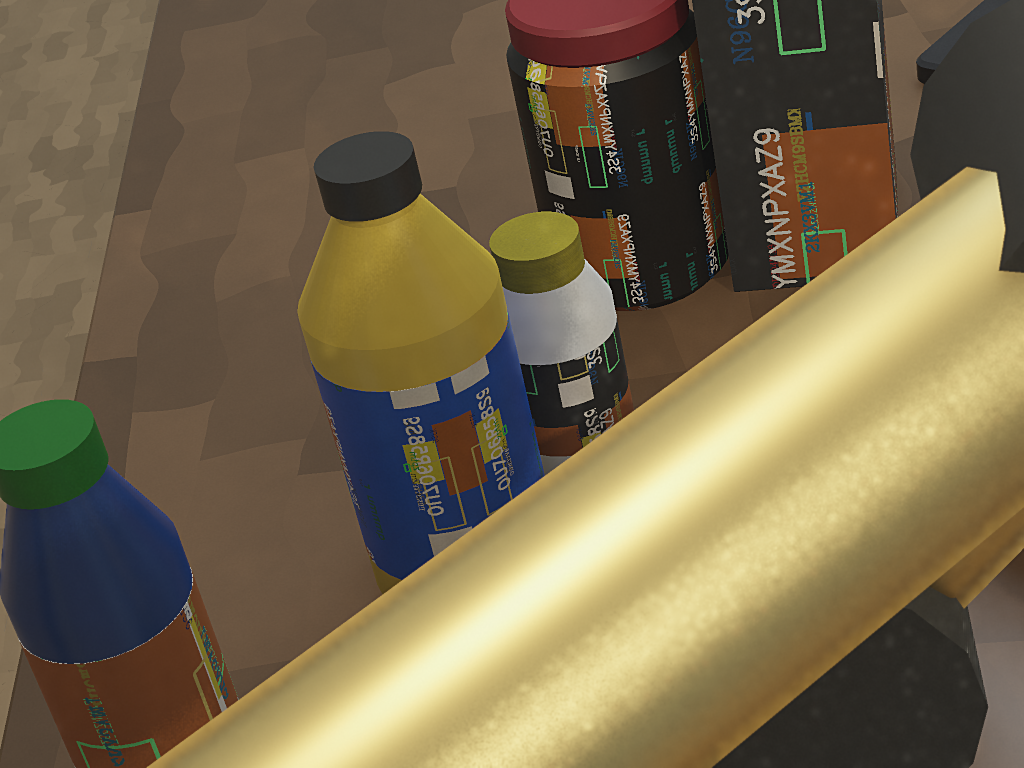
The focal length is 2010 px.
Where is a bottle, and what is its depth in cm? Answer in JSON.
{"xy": [102, 596], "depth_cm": 52.8}
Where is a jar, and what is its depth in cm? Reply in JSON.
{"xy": [621, 139], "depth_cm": 73.1}
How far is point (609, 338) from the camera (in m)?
0.674
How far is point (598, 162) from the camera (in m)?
0.737
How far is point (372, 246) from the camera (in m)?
0.591
